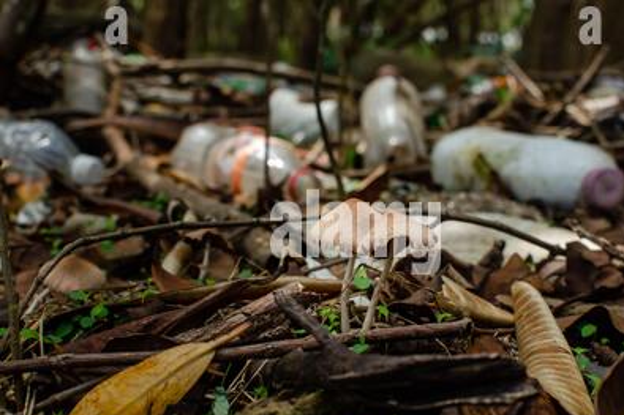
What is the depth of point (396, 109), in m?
0.90
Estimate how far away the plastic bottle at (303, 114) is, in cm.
100.1
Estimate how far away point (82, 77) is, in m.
1.07
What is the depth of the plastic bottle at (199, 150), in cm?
90.2
